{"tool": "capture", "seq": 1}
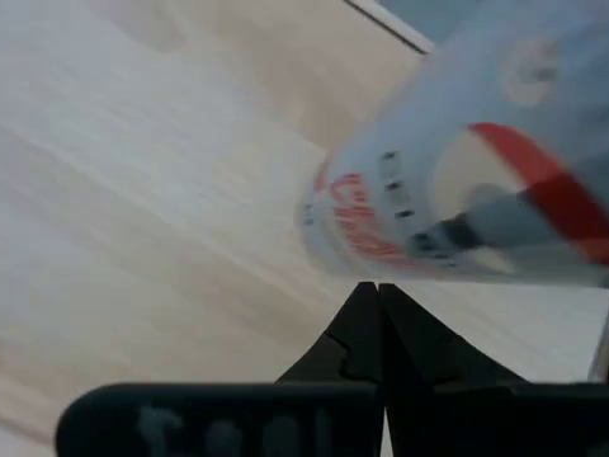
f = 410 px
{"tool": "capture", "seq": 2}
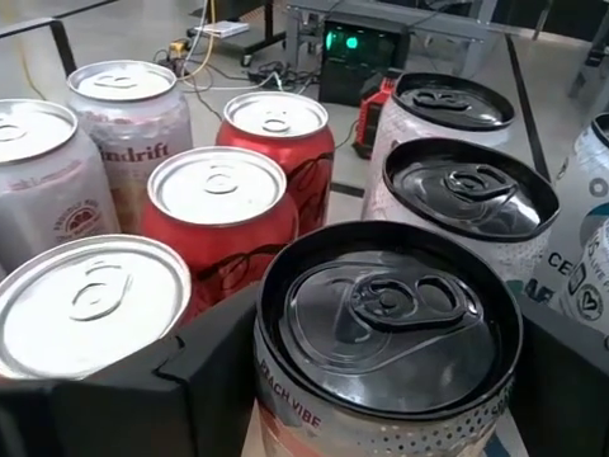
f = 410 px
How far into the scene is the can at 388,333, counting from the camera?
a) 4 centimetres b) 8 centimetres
b
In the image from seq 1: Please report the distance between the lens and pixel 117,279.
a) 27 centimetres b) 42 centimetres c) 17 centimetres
c
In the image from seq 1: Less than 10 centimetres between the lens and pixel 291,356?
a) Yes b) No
b
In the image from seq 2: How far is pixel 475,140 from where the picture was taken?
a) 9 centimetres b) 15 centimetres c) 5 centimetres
b
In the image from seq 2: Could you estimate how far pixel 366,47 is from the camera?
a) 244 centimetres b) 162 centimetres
a
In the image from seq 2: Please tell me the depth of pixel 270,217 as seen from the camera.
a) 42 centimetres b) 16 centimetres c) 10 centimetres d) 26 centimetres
b
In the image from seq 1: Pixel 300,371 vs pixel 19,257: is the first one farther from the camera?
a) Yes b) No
b
